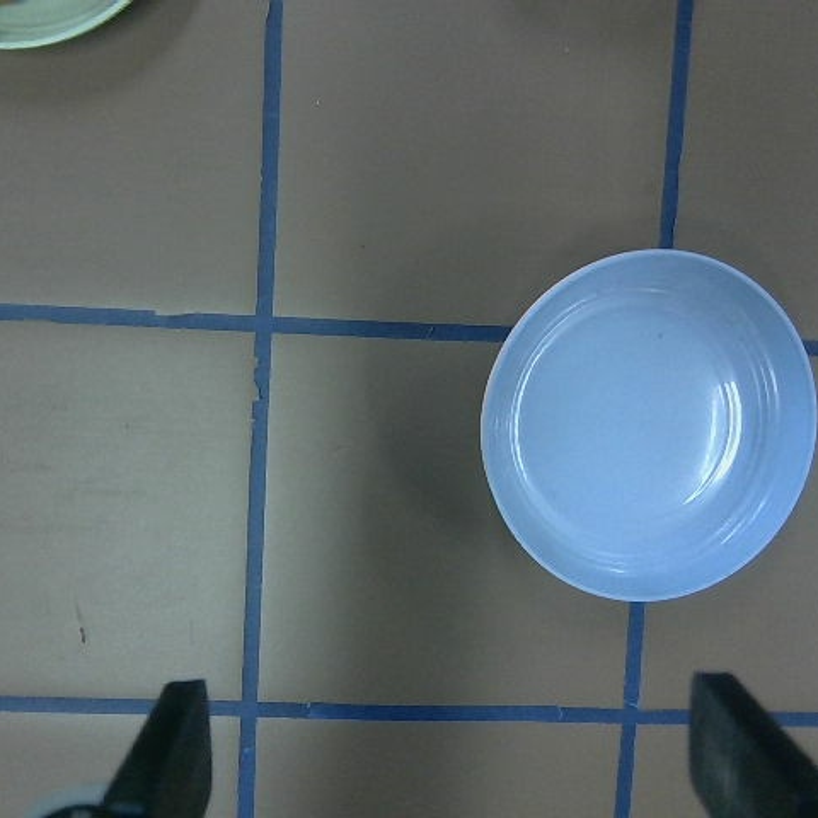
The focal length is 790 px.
From the lens, the light blue plate located at column 648, row 421 is about 48.6 centimetres away.
Width-wise, the light blue plate located at column 648, row 421 comes in at 19.8 centimetres.
